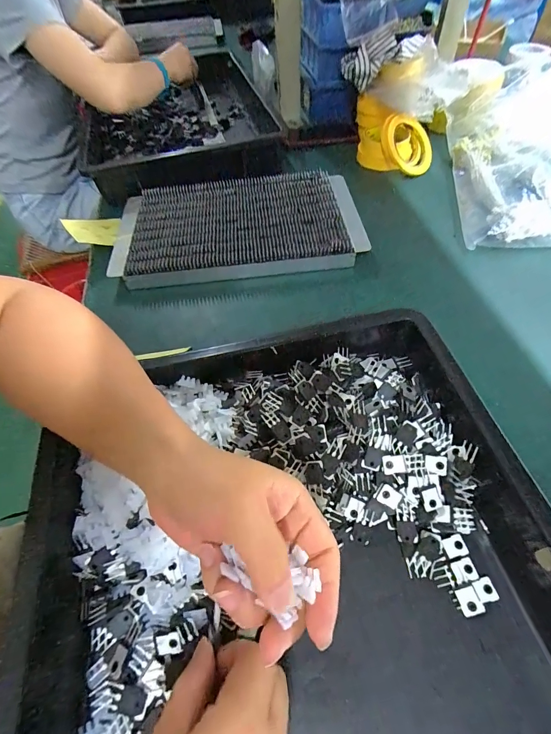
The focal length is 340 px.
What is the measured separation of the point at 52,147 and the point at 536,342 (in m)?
1.029

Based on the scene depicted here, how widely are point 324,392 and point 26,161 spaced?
953 mm

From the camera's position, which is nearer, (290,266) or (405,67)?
(290,266)

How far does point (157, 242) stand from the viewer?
1.681ft

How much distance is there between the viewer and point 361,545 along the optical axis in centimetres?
29.4

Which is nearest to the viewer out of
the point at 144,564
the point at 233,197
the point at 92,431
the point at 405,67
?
the point at 92,431

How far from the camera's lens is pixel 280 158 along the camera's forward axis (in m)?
0.711

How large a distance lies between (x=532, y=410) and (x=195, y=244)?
46.3 cm

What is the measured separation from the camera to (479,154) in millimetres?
633

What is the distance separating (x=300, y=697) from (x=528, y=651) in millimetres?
169

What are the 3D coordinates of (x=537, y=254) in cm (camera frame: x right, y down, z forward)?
(38.3, -16.5, 50.5)

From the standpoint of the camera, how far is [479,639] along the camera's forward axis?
0.833 feet

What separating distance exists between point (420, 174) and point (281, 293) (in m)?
0.408

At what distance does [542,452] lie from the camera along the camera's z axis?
0.326 metres

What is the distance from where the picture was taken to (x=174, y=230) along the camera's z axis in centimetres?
53.4

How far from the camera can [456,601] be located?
26.6 centimetres

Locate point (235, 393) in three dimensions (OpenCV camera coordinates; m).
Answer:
(-0.039, 0.026, 0.336)

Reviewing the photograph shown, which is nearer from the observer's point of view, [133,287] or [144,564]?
[144,564]

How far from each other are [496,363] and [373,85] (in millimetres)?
628

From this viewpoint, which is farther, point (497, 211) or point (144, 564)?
point (497, 211)

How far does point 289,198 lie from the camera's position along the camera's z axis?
0.572m

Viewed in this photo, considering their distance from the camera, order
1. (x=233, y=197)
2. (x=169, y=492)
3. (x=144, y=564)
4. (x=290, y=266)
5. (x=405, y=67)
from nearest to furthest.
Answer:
1. (x=169, y=492)
2. (x=144, y=564)
3. (x=290, y=266)
4. (x=233, y=197)
5. (x=405, y=67)

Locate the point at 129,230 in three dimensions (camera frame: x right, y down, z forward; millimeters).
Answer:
(-235, -219, 554)
